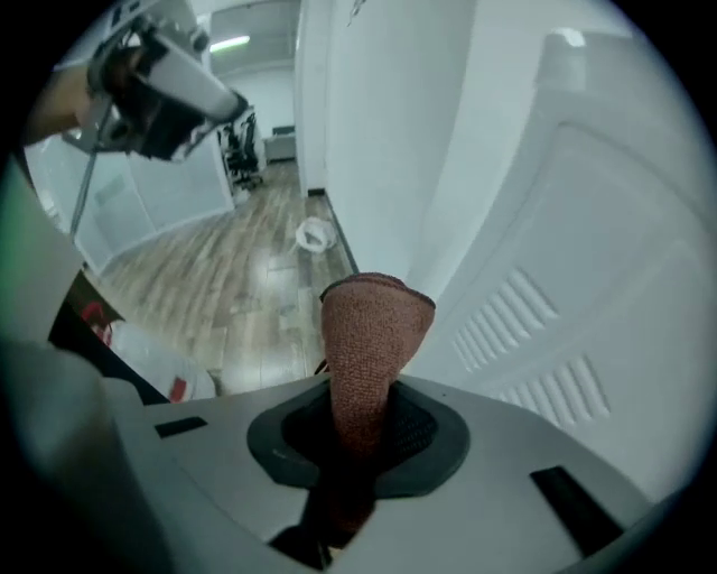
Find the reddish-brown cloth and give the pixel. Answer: (x=375, y=336)
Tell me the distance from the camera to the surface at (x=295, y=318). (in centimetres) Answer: 76.9 centimetres
